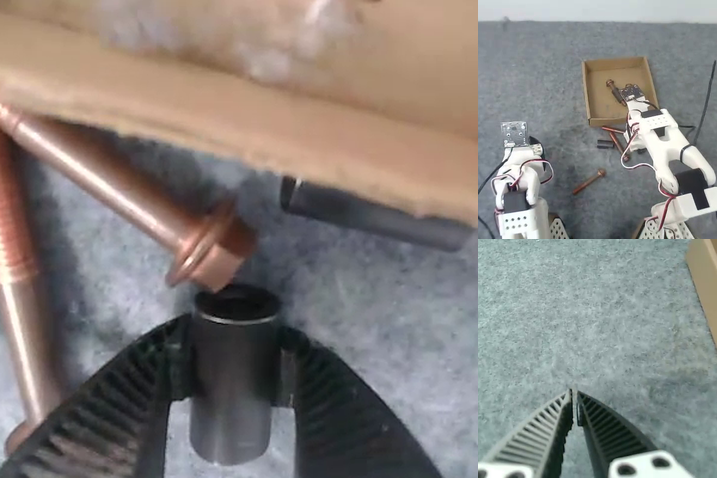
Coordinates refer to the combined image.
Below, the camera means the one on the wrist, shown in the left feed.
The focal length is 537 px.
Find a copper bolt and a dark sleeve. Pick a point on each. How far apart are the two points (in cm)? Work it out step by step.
Copper bolt: at (98, 179), depth ≈ 9.2 cm
Dark sleeve: at (231, 391), depth ≈ 10.8 cm
Gap across the image ≈ 4.6 cm
Depth gap = 10.8 − 9.2 = 1.6 cm
Distance = √(gap across the image² + depth gap²) = √(4.6² + 1.6²) = 4.9 cm
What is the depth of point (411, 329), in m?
0.113
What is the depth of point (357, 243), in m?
0.106
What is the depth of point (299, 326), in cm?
11.2
